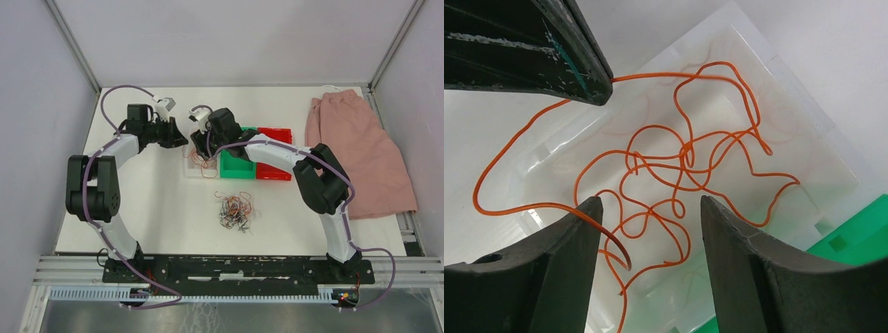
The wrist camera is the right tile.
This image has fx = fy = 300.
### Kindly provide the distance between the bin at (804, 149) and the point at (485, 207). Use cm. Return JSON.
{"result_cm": 24.6}

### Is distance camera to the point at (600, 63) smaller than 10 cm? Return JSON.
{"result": false}

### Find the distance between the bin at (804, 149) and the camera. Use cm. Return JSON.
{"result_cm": 22.2}

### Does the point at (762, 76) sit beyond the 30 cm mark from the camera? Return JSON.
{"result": false}

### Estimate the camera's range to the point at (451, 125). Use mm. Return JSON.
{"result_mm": 232}

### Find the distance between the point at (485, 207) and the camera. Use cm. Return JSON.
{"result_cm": 22.8}

